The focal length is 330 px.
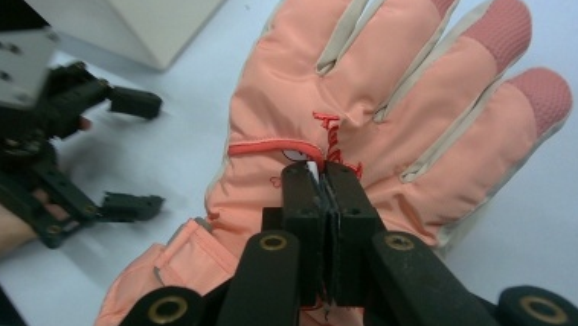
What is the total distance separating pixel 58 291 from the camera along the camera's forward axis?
0.241 metres

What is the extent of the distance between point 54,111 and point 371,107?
227mm

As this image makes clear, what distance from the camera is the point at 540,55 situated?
23.8 centimetres

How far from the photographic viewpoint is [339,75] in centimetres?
11.1

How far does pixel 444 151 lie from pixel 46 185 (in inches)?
8.89

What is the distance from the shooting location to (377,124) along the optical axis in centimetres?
12.0

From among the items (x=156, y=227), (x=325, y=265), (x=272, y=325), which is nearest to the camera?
(x=272, y=325)

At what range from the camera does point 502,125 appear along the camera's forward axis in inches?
3.84

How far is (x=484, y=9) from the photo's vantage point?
0.343 ft

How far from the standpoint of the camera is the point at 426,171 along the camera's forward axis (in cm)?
11.1

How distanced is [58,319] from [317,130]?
245 millimetres

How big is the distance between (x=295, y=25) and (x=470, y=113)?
2.52 inches

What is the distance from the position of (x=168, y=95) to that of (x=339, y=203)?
0.875 feet

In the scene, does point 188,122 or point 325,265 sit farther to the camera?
point 188,122

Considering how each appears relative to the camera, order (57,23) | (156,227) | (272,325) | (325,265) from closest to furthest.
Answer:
(272,325)
(325,265)
(156,227)
(57,23)

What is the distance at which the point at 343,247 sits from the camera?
77 millimetres

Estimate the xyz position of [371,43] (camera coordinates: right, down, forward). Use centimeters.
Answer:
(2.6, -3.8, 10.5)

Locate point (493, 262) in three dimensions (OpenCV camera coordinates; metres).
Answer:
(0.117, 0.057, 0.188)

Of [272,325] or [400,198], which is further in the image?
[400,198]

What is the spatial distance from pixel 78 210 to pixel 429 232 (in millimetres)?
201

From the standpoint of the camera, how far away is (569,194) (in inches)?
7.69

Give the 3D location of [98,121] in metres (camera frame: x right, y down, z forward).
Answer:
(-0.181, -0.040, 0.312)

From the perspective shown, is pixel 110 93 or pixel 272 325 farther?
pixel 110 93
